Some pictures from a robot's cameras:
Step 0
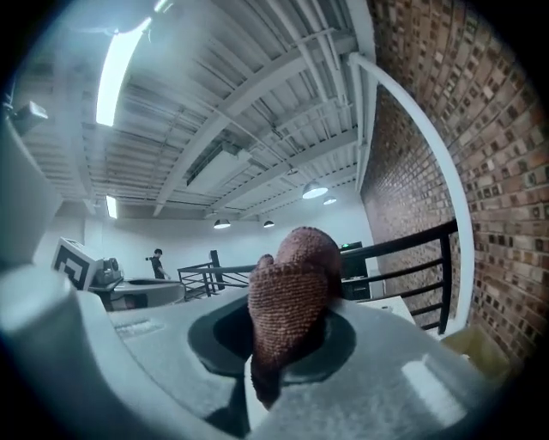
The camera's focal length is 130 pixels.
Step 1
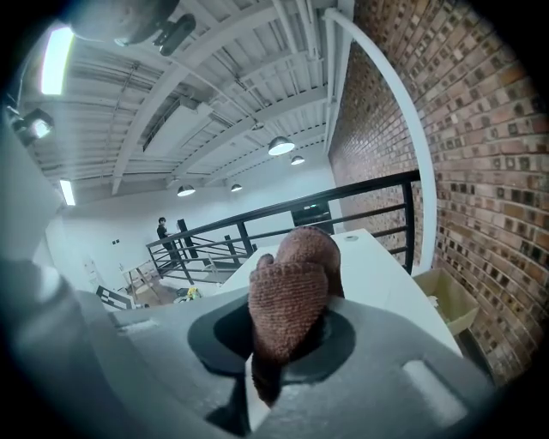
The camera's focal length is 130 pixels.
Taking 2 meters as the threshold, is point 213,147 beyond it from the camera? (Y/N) Y
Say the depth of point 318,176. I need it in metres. 5.46
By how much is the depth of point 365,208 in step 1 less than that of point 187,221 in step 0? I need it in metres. 1.91
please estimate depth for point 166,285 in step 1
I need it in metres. 2.17
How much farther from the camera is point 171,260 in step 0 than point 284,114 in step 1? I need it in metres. 1.19
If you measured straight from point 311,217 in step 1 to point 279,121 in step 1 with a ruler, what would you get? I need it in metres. 4.43
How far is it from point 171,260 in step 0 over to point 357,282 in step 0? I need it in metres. 4.79
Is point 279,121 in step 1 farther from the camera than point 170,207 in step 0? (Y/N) N
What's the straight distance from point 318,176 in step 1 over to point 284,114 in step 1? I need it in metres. 3.68
